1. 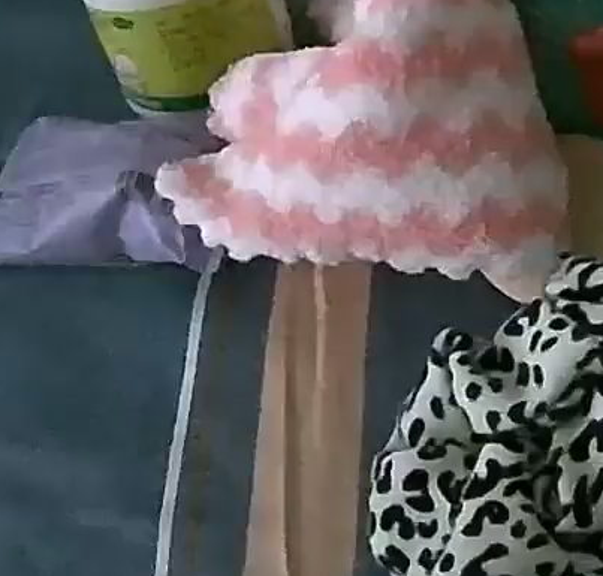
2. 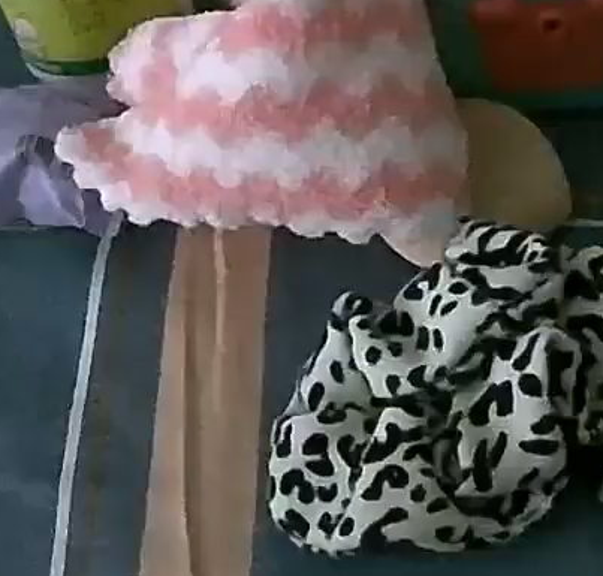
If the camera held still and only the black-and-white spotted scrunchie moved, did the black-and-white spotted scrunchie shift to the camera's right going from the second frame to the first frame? yes
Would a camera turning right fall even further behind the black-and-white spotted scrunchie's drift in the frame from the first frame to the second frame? yes
